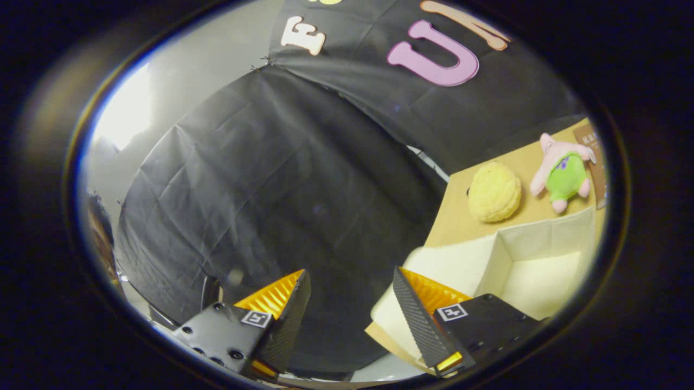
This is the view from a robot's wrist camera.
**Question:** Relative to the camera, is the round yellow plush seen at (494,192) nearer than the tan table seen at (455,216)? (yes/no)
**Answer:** yes

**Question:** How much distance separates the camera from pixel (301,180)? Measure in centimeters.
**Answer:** Looks like 69.1 cm.

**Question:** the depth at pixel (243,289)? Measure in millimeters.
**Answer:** 530 mm.

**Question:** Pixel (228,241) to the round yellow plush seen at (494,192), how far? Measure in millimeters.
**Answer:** roughly 894 mm

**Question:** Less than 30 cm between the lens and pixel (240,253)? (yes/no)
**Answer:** no

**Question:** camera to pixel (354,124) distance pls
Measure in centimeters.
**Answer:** Close to 78.8 cm.

